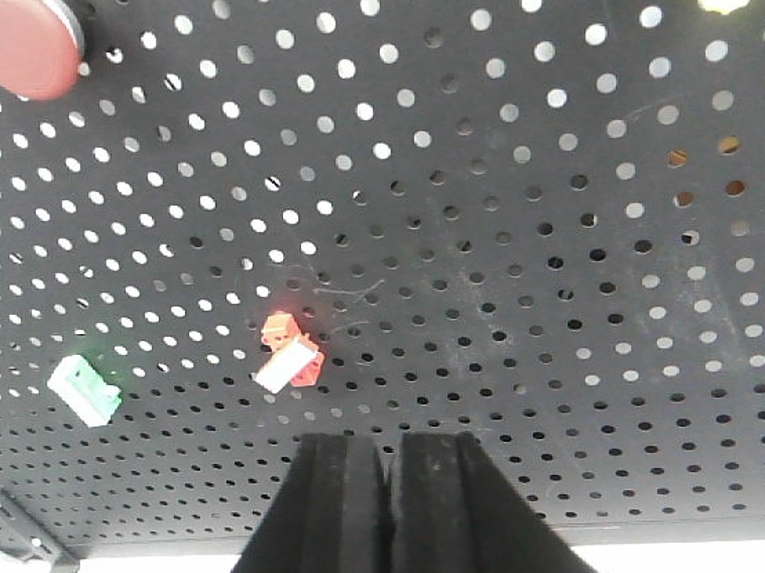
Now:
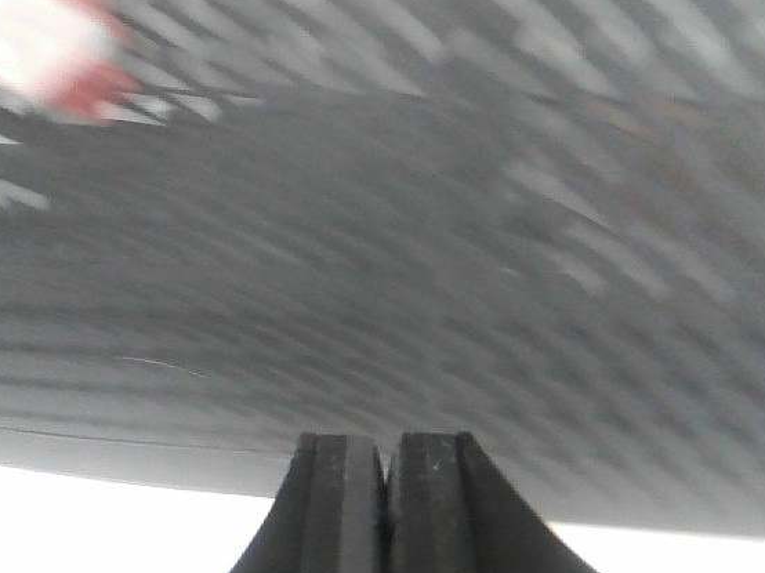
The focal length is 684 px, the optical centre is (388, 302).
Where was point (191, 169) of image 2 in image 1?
[457, 371]
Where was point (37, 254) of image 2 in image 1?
[373, 420]
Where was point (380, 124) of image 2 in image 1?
[571, 339]
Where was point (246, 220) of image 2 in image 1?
[495, 391]
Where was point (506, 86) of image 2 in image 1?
[648, 314]
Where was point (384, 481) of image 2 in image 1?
on the gripper
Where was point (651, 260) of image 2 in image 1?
out of view
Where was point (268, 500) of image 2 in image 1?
hidden
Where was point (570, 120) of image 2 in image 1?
[697, 325]
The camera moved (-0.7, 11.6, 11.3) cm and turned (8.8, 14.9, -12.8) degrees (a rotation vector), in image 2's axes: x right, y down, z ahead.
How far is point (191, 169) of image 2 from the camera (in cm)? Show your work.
In image 1: (457, 371)
Lens distortion: small
Corrected for the turn = (457, 371) rotated by (-8.8, -14.9, 12.8) degrees = (249, 475)
Shift in y = 475 - 169 = 306 px
Pixels from centre = 475 - 302 = 173 px
Depth = (focal length * move down - pixels from centre * move ahead) / shift = (684 * 11.6 - 173 * 11.3) / 306 = (7934.4 - 1954.9) / 306 = 5979.5 / 306 = 19.5 cm
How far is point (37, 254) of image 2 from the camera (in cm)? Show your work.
In image 1: (373, 420)
Lens distortion: small
Corrected for the turn = (373, 420) rotated by (-8.8, -14.9, 12.8) degrees = (145, 512)
Shift in y = 512 - 254 = 258 px
Pixels from centre = 512 - 302 = 210 px
Depth = (focal length * move down - pixels from centre * move ahead) / shift = (684 * 11.6 - 210 * 11.3) / 258 = (7934.4 - 2373) / 258 = 5561.4 / 258 = 21.6 cm
